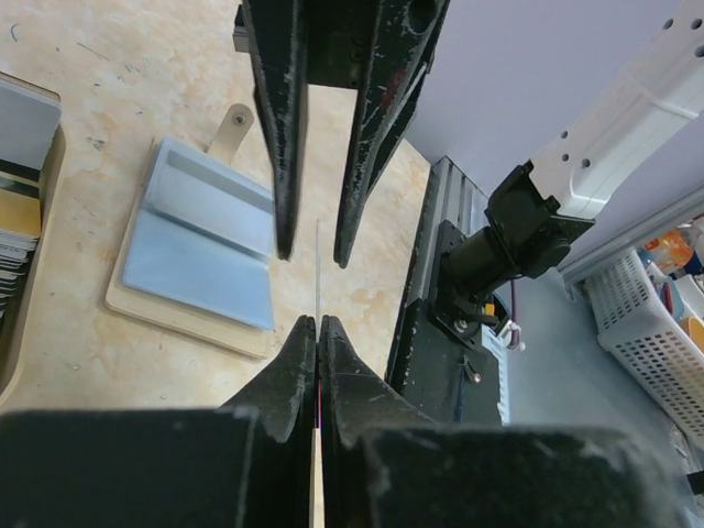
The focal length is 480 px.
Query: What distance separates the point at 473,285 from the camera? Measure in centimeters.
Result: 51.5
Query: Given 50 centimetres, is the point at 41,403 nearer the camera than that? Answer yes or no.
Result: yes
Query: Tell which is farther away: the point at 198,319 or the point at 48,283.
Result: point at 198,319
Query: Which is nearer to the camera, would you say: the point at 644,31 or the point at 111,457?
Result: point at 111,457
Query: Give me the depth of the point at 548,141. Measure in centimeters.
Result: 75.5
Query: How far is the point at 473,285 away from the point at 41,403? Measure in centimeters.
Result: 41.5
Query: Between the point at 111,457 and the point at 548,141, what's the distance? Measure in centimeters.
Result: 81.7
